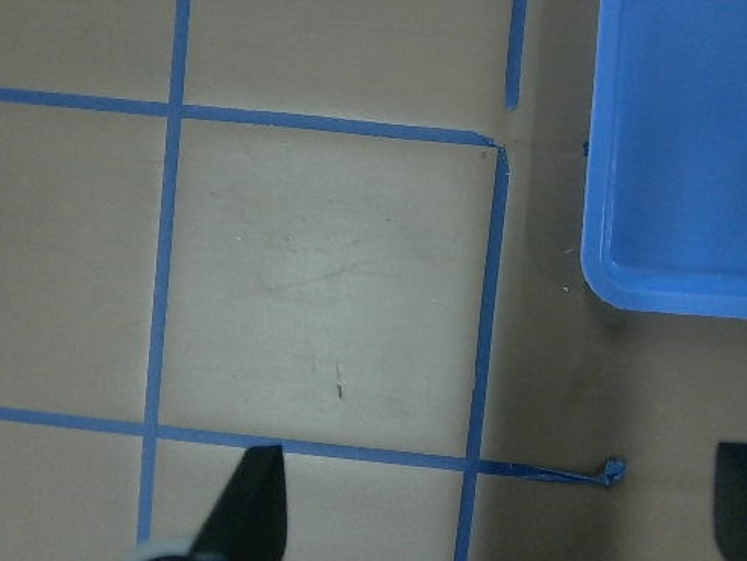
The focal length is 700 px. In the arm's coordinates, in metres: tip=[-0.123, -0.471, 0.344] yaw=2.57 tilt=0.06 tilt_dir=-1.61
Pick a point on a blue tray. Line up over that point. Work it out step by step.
Blue tray: at (740, 22)
Spot straight below the gripper: (481, 251)
Offset right in the picture ~ 0.183 m
Offset up in the picture ~ 0.161 m
Picture right, in the arm's axes = (cos(yaw), sin(yaw)) = (cos(2.57), sin(2.57)) = (-0.841, 0.541)
Picture up, in the arm's axes = (-sin(yaw), cos(yaw)) = (-0.541, -0.841)
Move = offset right * picture right + offset up * picture up = 0.183 * (-0.841, 0.541) + 0.161 * (-0.541, -0.841) = (-0.241, -0.036) m
Target = tip + move = (-0.123, -0.471) + (-0.241, -0.036) = (-0.364, -0.507) m
Length of the move = sqrt((-0.241)**2 + (-0.036)**2) = 0.244 m
Already lined up (within 0.02 m)? 0.244 >= 0.02, so no
